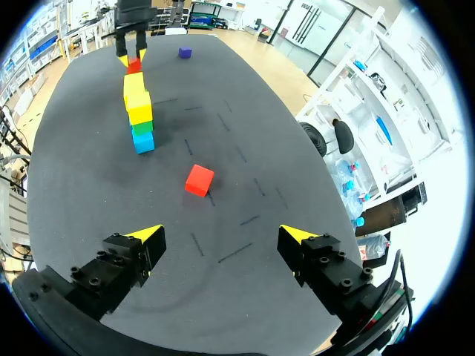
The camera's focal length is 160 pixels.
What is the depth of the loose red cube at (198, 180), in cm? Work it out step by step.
Physical size ≈ 3.2 cm
Endpoints: (187, 176), (210, 185)
Size in pixels = √((210 - 187)² + (185 - 176)²) = 25 px
Distance from the camera = focal length × physical size / size in pixels = 160 × 3.2 / 25 = 20.5 cm
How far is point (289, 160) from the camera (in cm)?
30.5
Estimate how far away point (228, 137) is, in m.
0.283
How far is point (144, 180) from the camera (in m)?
0.208
